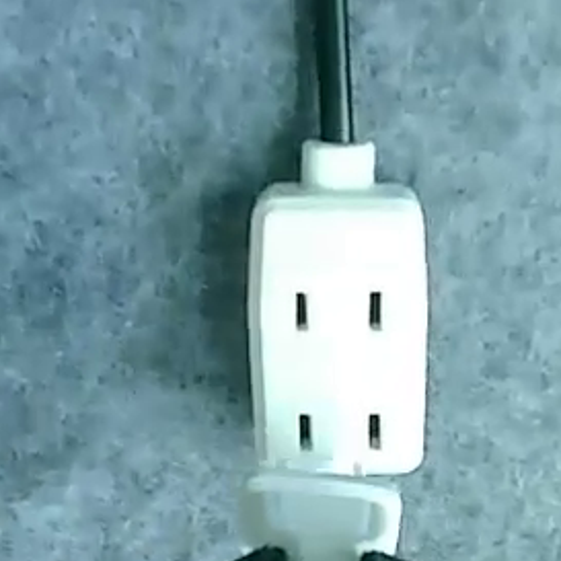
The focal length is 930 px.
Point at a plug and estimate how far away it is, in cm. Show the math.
Location: (335, 276)
Edges: (249, 307), (426, 307)
Apparent span = 426 - 249 = 177 px
Actual span ~ 2.8 cm
Depth = focal length * actual span / apparent span = 930 * 2.8 / 177 = 14.7 cm
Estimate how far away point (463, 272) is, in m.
0.17
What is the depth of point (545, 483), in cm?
18.5
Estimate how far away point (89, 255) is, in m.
0.16
